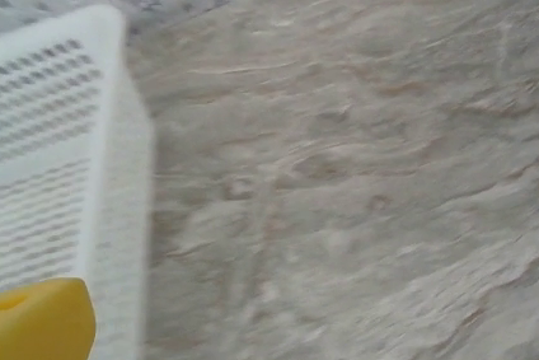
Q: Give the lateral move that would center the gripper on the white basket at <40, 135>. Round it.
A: left by 23 centimetres
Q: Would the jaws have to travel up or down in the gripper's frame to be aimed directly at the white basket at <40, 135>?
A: down
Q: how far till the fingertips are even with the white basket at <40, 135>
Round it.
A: about 28 centimetres
